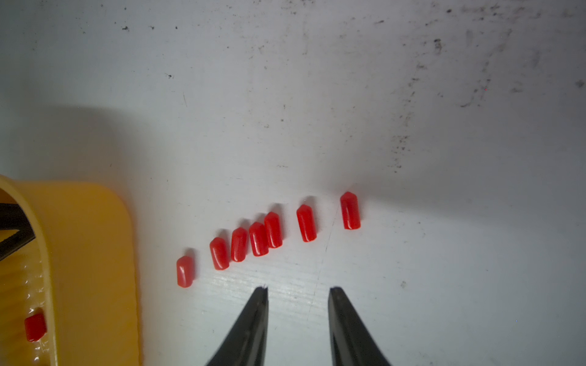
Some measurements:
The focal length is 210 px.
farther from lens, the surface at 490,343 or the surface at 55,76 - the surface at 55,76
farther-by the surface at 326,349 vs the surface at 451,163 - 2.5 cm
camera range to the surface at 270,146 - 15.5 cm
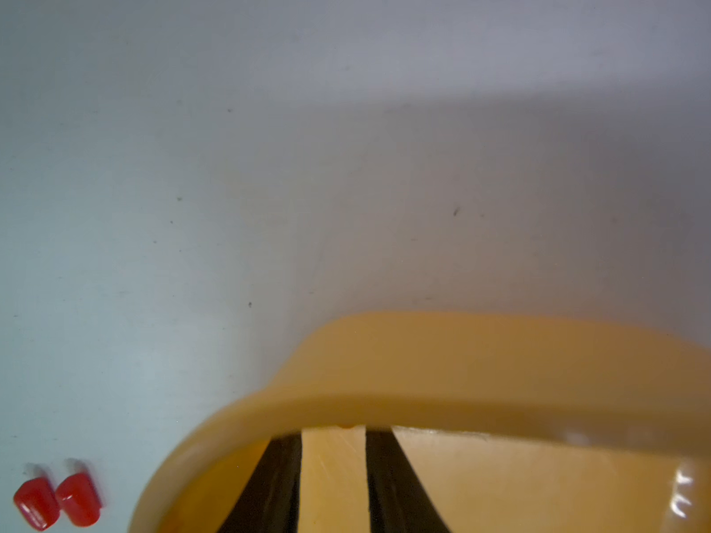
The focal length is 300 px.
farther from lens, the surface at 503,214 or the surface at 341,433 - the surface at 341,433
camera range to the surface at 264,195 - 10.1 cm
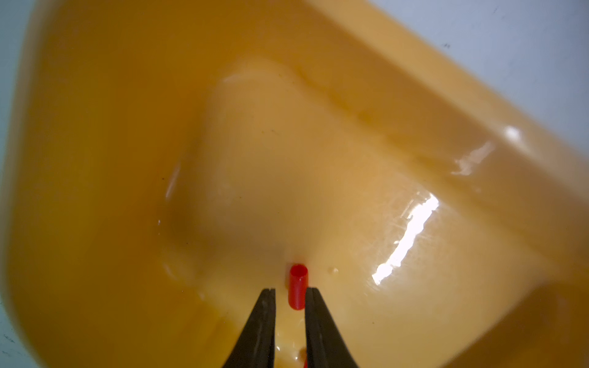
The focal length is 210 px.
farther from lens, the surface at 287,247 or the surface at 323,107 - the surface at 287,247
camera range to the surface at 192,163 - 12.0 cm
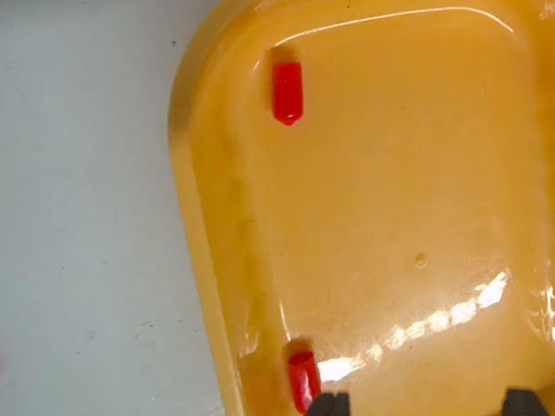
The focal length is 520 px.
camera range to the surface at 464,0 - 21.1 cm
